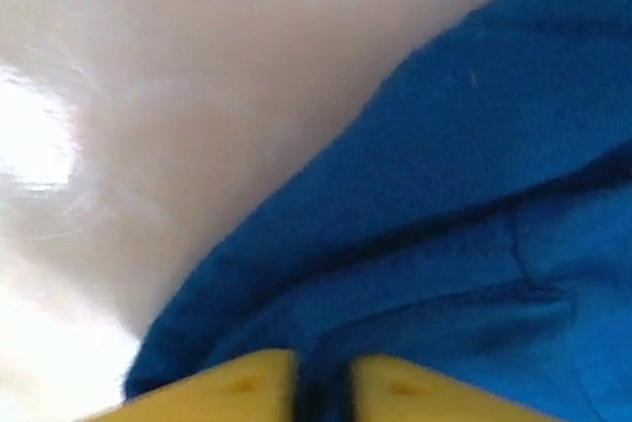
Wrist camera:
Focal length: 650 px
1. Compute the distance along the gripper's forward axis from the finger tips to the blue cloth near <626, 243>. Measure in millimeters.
17 mm
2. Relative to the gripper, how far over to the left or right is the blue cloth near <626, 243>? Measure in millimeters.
48 mm right
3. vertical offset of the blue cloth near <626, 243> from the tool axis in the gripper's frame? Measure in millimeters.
13 mm up
